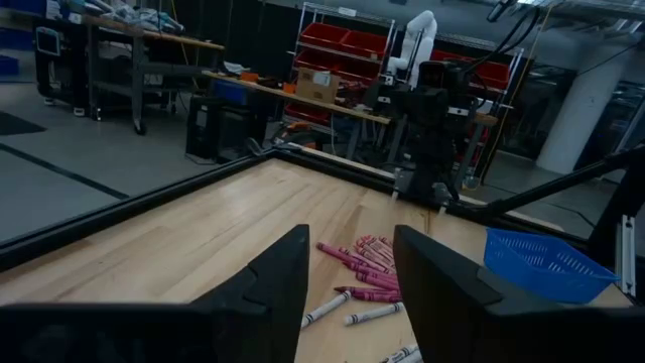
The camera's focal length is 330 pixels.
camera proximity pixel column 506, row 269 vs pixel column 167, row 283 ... pixel column 167, row 283
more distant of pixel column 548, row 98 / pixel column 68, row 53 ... pixel column 548, row 98
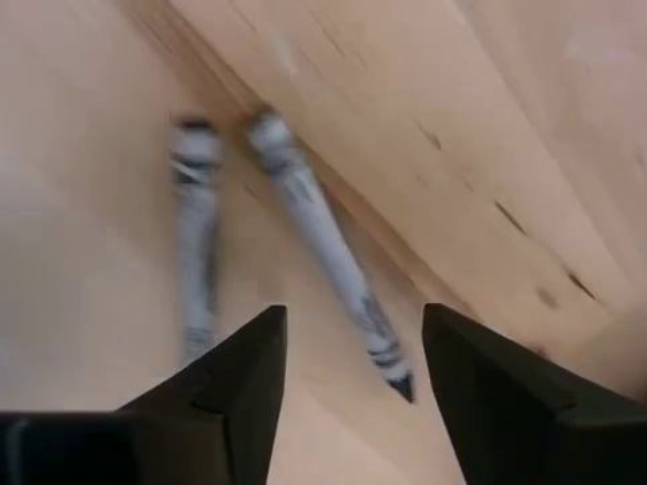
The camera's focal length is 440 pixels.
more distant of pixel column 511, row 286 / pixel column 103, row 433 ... pixel column 511, row 286
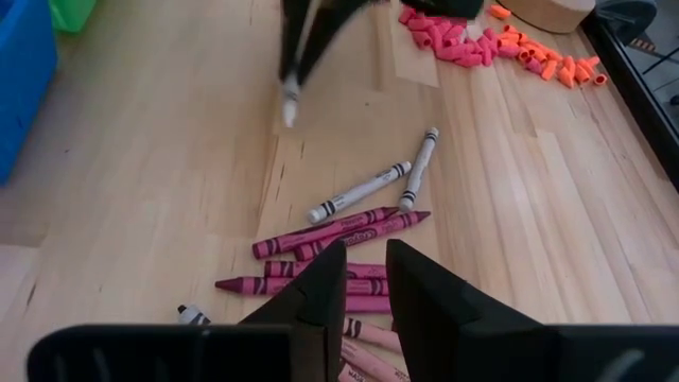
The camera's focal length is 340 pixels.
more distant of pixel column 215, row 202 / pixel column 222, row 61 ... pixel column 222, row 61
